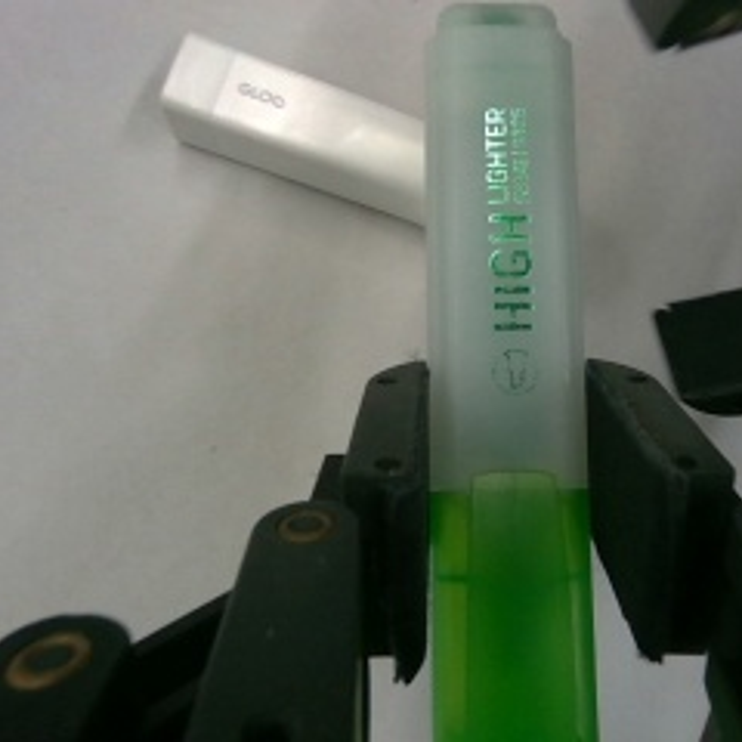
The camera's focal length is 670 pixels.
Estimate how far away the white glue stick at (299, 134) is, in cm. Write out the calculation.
True span ~ 2.4 cm
Endpoints: (284, 176), (320, 81)
Apparent span = sqrt((320 - 284)**2 + (176 - 81)**2) = 102 px
Distance = focal length * true span / apparent span = 670 * 2.4 / 102 = 15.8 cm
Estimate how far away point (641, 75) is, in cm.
19.8
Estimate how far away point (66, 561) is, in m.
0.148
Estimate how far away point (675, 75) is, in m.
0.201
